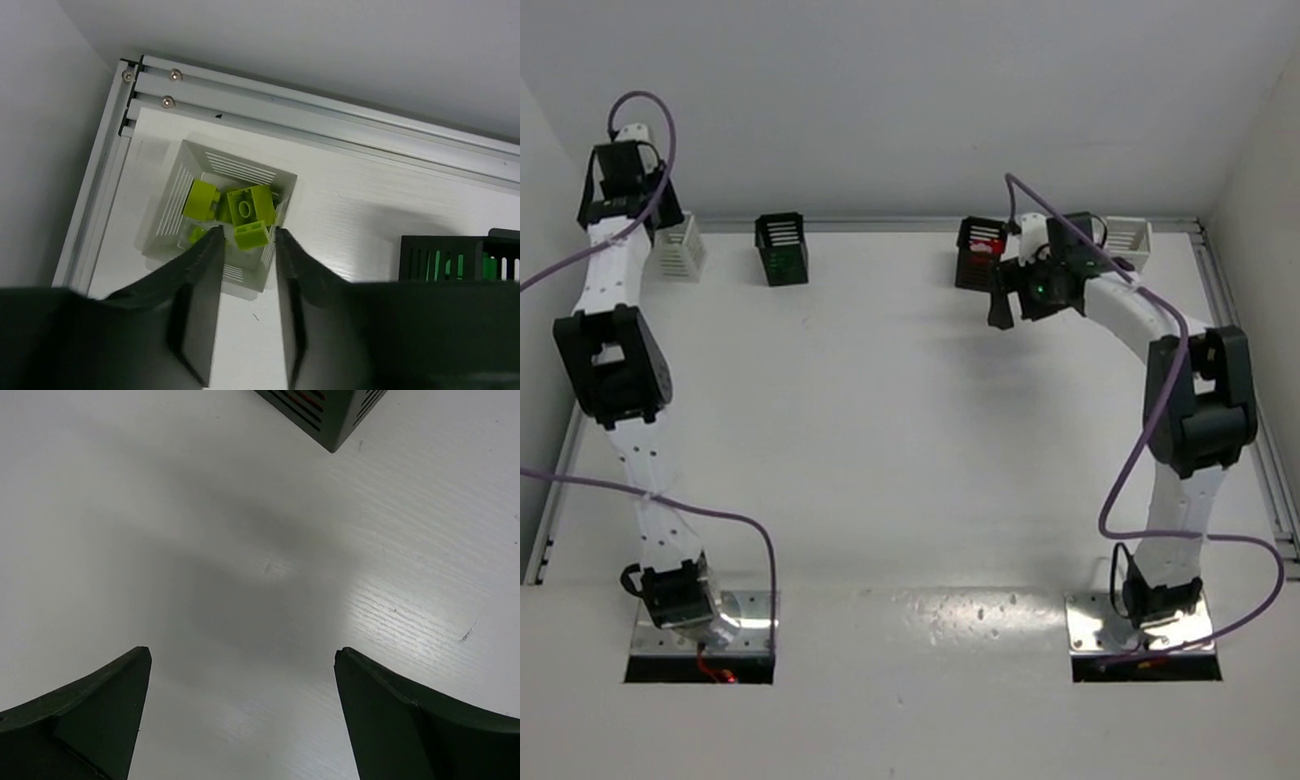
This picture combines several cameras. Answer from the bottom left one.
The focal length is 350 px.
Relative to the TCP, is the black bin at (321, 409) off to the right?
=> Yes
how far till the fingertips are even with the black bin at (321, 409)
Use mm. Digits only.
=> 99
